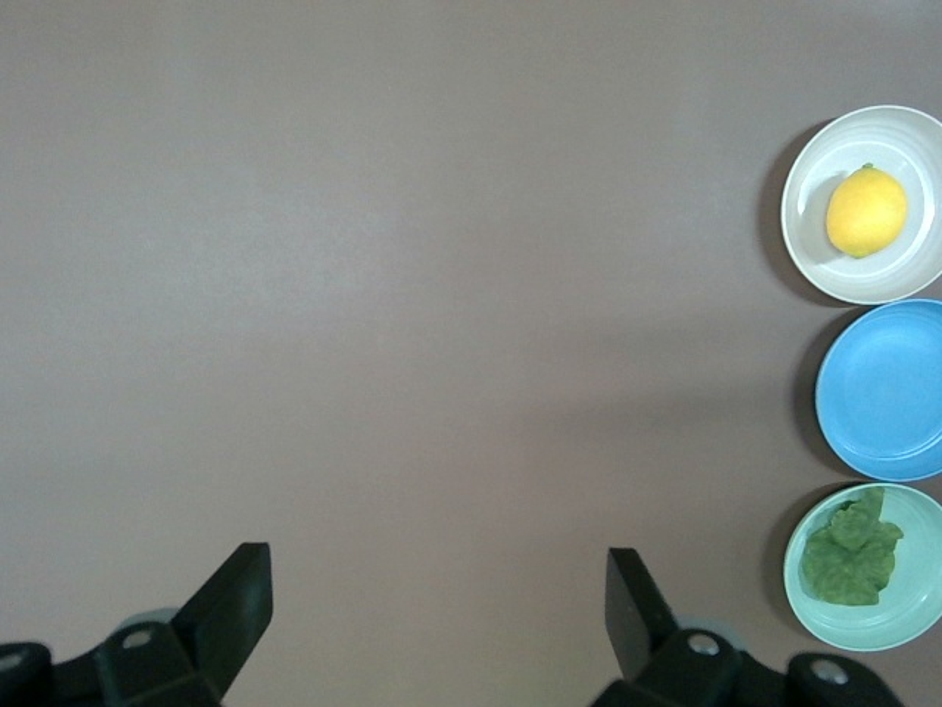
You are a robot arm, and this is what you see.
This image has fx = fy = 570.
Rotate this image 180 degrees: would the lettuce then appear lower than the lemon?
no
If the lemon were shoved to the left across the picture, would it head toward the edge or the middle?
the middle
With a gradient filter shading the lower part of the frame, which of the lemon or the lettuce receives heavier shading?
the lettuce
